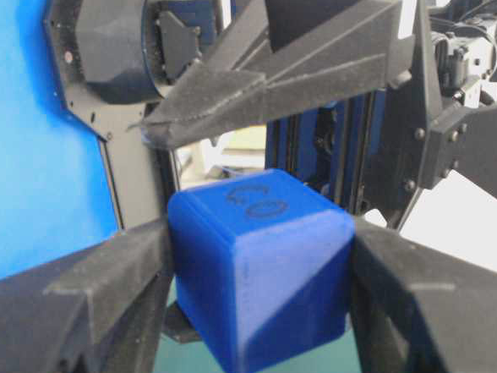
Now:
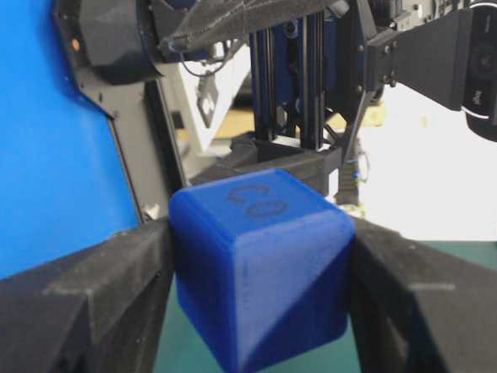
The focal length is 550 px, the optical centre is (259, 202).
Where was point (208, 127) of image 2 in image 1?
[215, 146]
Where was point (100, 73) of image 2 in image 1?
[94, 90]
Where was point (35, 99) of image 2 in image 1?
[14, 116]
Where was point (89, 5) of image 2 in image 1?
[88, 14]
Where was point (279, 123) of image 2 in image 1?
hidden
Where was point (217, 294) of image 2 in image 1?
moved
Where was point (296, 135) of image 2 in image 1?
hidden
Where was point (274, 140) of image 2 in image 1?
hidden
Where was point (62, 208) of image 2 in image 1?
[34, 241]
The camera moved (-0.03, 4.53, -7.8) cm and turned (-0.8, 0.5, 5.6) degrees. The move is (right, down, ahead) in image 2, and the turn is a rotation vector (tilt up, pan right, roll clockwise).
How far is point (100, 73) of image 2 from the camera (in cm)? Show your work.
Same point in image 1: (94, 90)
Lens distortion: small
With the camera's turn undone = (94, 90) rotated by (0.8, -0.5, -5.6) degrees = (78, 99)
Shift in y = 99 − 73 = 26 px
Pixels from centre = 99 − 202 = -103 px
Depth = (focal length × move down − pixels from centre × move ahead) ÷ shift = (550 × 4.53 − (-103) × (-7.8)) ÷ 26 = (2491.5 − 803.4) ÷ 26 = 1688.1 ÷ 26 = 64.9 cm
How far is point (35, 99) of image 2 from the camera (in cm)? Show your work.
Same point in image 1: (14, 116)
Lens distortion: small
With the camera's turn undone = (14, 116) rotated by (0.8, -0.5, -5.6) degrees = (0, 132)
Shift in x = 0 − 35 = -35 px
Pixels from centre = 0 − 259 = -259 px
Depth = (focal length × move right − pixels from centre × move ahead) ÷ shift = (550 × (-0.03) − (-259) × (-7.8)) ÷ (-35) = (-16.5 − 2020.2) ÷ (-35) = -2036.7 ÷ (-35) = 58.2 cm
